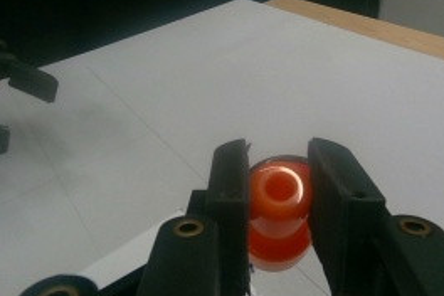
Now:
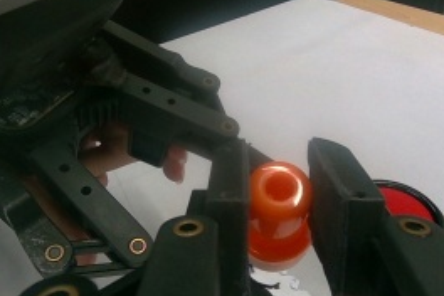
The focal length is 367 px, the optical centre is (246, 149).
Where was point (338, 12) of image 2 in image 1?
[267, 14]
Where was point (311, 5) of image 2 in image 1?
[243, 8]
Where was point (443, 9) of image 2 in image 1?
[376, 11]
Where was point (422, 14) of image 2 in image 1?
[343, 15]
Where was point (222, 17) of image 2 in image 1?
[160, 20]
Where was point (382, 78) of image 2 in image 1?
[302, 72]
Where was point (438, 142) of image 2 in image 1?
[344, 125]
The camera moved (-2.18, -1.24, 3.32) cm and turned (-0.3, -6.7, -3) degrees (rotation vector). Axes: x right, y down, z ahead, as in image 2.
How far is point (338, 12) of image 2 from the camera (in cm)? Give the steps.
Same point in image 1: (267, 14)
Lens distortion: small
Corrected for the turn = (267, 14) rotated by (0.3, 6.7, 3) degrees = (318, 12)
Parallax in x = 318 - 338 = -20 px
Pixels from centre = 318 - 246 = 72 px
Depth = (focal length * move right - pixels from centre * move ahead) / parallax = (367 * (-2.18) - 72 * 3.32) / (-20) = (-800.06 - 239.04) / (-20) = -1039.1 / (-20) = 52.0 cm
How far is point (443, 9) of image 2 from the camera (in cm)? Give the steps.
Same point in image 1: (376, 11)
Lens distortion: small
Corrected for the turn = (376, 11) rotated by (0.3, 6.7, 3) degrees = (435, 10)
Parallax in x = 435 - 443 = -8 px, too small to triangulate
Depth by eye ≈ 154.7 cm
